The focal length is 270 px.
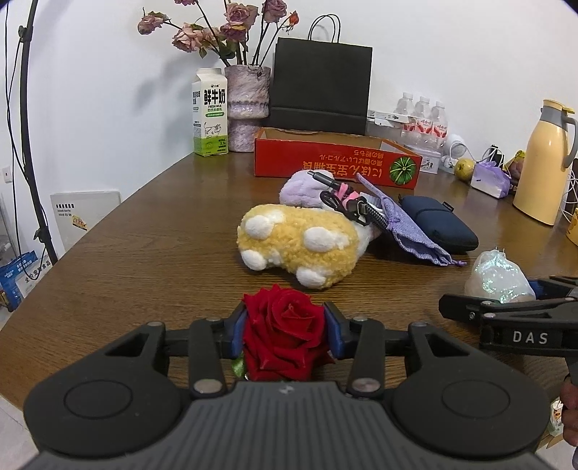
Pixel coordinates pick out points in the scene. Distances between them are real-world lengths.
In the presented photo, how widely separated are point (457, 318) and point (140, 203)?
0.415 meters

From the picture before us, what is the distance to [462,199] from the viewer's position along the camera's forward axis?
50.1 cm

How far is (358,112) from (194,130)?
0.437 meters

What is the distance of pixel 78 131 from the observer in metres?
0.731

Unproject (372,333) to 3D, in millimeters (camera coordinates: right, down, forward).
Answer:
(31, 34, 91)

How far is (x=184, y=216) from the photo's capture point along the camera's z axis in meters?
0.329

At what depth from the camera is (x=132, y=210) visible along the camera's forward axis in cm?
34.2

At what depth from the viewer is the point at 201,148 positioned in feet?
2.070

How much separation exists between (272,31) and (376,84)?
35.5 centimetres

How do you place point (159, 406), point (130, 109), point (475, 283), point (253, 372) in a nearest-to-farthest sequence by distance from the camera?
point (159, 406) → point (253, 372) → point (475, 283) → point (130, 109)

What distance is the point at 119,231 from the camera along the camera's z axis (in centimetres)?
28.6

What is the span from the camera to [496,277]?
0.159 meters

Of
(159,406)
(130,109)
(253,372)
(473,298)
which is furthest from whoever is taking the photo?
(130,109)

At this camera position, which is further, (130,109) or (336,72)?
(130,109)

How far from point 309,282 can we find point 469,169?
706 mm

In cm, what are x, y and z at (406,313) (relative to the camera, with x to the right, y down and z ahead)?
(9.6, 5.9, 19.6)

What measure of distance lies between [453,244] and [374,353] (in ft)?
0.846

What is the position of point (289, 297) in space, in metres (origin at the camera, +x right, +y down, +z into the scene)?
(0.001, 0.029, 0.137)

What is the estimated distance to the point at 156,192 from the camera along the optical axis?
406 mm

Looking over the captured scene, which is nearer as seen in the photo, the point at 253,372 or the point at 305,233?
the point at 253,372

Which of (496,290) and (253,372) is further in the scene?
(496,290)

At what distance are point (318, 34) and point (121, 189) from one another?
2.813 feet

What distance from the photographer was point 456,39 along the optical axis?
22.85 inches
